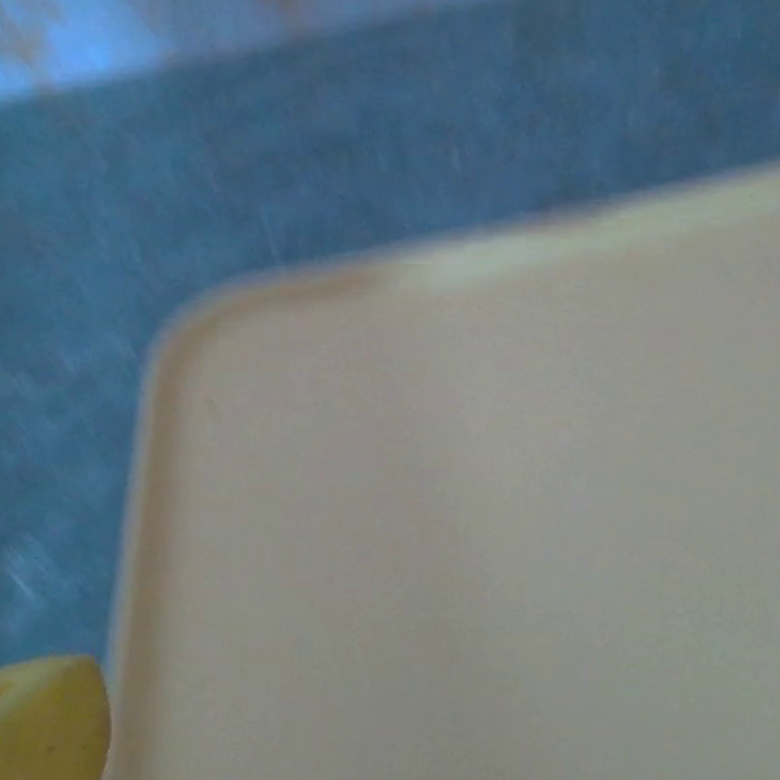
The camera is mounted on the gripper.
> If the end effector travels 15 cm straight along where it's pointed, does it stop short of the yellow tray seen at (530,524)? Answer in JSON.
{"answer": false}
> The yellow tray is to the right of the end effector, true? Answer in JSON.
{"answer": true}
